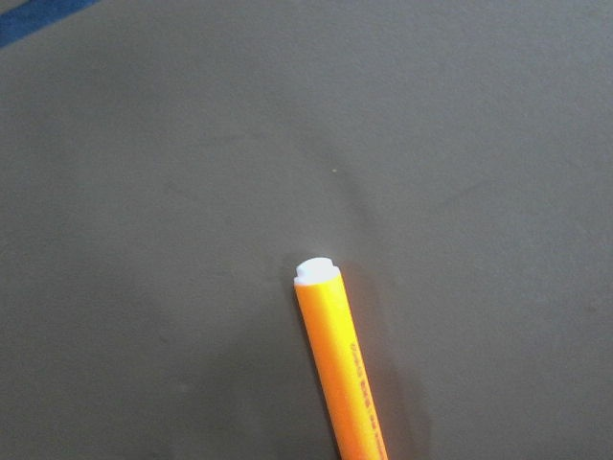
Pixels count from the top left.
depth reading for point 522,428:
16.0 centimetres
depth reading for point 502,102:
15.1 centimetres
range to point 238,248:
15.4 centimetres
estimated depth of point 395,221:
15.4 centimetres
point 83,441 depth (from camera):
16.0 centimetres
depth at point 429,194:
15.3 centimetres
